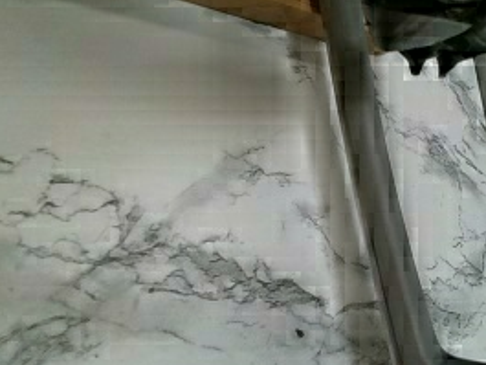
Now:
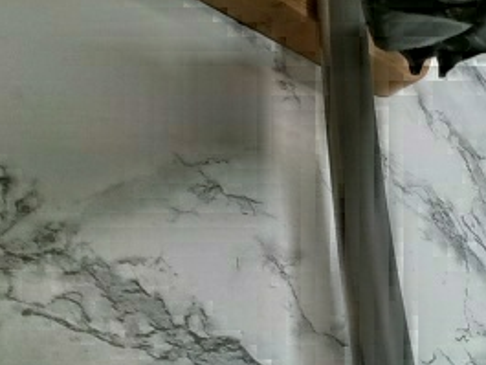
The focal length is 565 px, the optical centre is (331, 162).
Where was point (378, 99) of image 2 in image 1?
[377, 58]
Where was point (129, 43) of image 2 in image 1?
[175, 68]
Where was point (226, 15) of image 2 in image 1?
[241, 17]
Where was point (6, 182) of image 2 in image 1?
[116, 203]
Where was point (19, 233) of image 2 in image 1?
[134, 237]
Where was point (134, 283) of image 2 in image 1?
[216, 254]
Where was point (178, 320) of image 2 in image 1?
[249, 273]
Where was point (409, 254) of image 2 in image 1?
[412, 187]
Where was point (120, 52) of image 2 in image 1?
[170, 78]
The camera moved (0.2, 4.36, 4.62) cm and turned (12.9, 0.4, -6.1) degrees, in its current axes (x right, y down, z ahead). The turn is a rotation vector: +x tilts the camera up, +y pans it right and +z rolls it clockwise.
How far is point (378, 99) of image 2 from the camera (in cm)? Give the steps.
In image 1: (377, 58)
Lens distortion: small
Corrected for the turn = (377, 58) rotated by (-12.9, -0.4, 6.1) degrees = (376, 191)
Shift in y = 191 − 99 = 92 px
Pixels from centre = 191 − 162 = 29 px
Depth = (focal length × move down − pixels from centre × move ahead) ÷ shift = (565 × 4.36 − 29 × 4.62) ÷ 92 = (2463.4 − 133.98) ÷ 92 = 2329.42 ÷ 92 = 25.3 cm
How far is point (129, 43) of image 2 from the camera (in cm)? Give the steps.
In image 1: (175, 68)
Lens distortion: small
Corrected for the turn = (175, 68) rotated by (-12.9, -0.4, 6.1) degrees = (177, 180)
Shift in y = 180 − 43 = 137 px
Pixels from centre = 180 − 162 = 18 px
Depth = (focal length × move down − pixels from centre × move ahead) ÷ shift = (565 × 4.36 − 18 × 4.62) ÷ 137 = (2463.4 − 83.16) ÷ 137 = 2380.24 ÷ 137 = 17.4 cm
